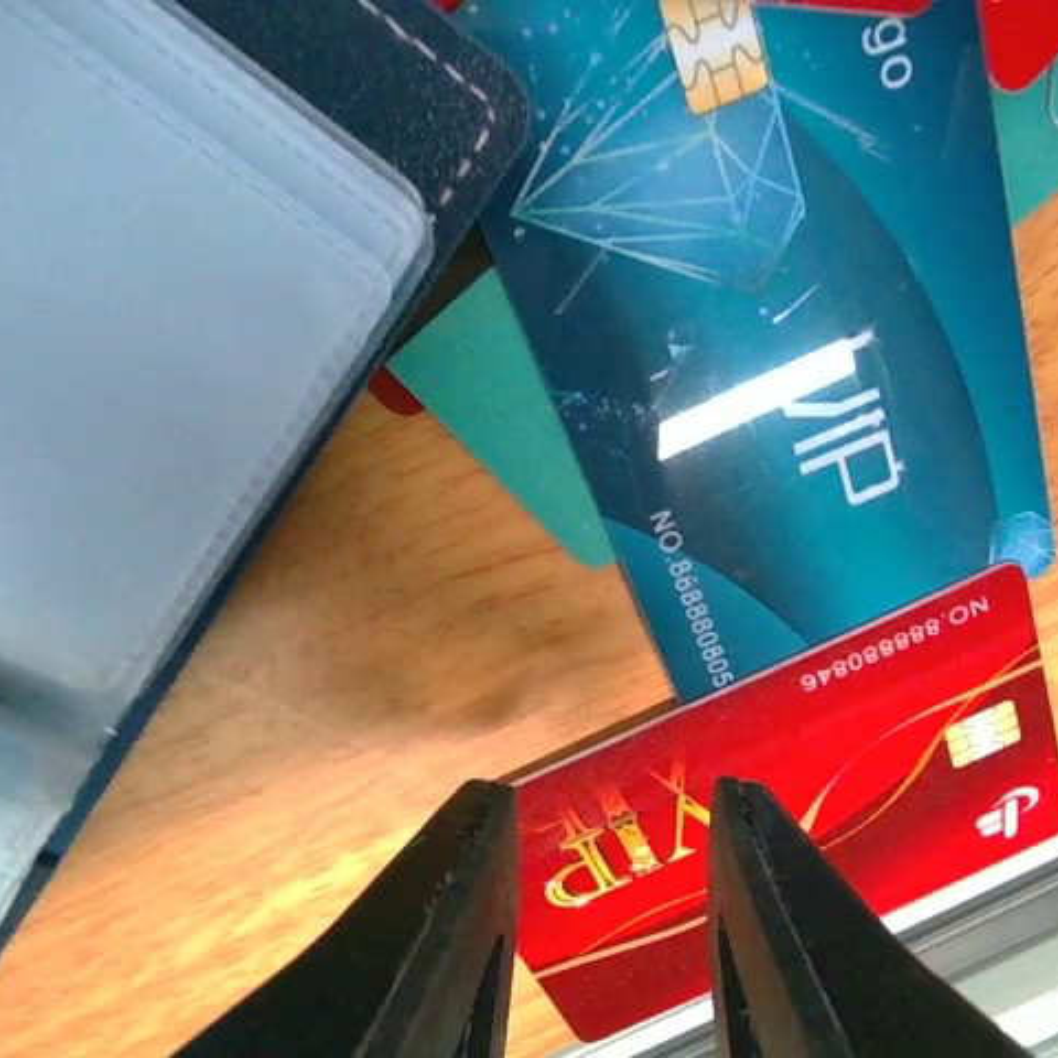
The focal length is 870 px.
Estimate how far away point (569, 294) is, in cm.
9.0
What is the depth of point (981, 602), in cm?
11.6
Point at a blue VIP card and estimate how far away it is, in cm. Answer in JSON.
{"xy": [750, 232], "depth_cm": 9.1}
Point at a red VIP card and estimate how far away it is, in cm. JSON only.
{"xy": [902, 737], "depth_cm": 12.2}
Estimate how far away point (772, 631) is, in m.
0.11
